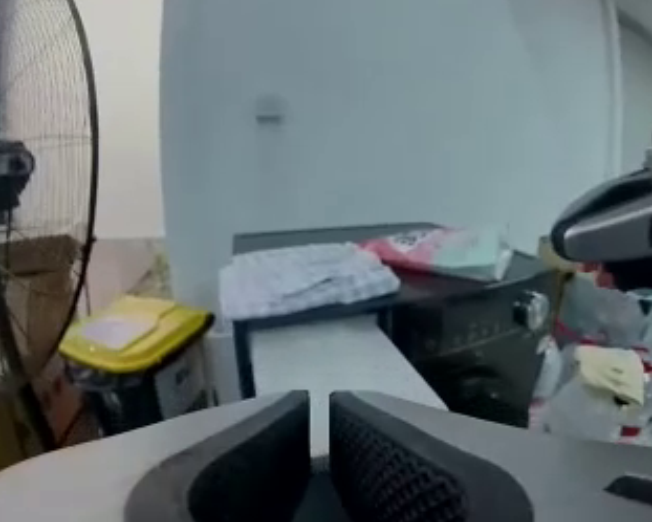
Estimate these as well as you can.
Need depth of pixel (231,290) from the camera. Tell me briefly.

The camera depth at pixel (231,290) is 408 millimetres.

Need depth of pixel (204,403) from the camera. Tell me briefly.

The camera depth at pixel (204,403) is 1096 millimetres.

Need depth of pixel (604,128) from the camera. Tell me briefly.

The camera depth at pixel (604,128) is 1443 millimetres.

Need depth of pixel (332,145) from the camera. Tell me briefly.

The camera depth at pixel (332,145) is 1087 millimetres.

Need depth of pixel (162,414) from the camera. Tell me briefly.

The camera depth at pixel (162,414) is 838 millimetres.

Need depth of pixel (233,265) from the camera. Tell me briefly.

The camera depth at pixel (233,265) is 492 millimetres.

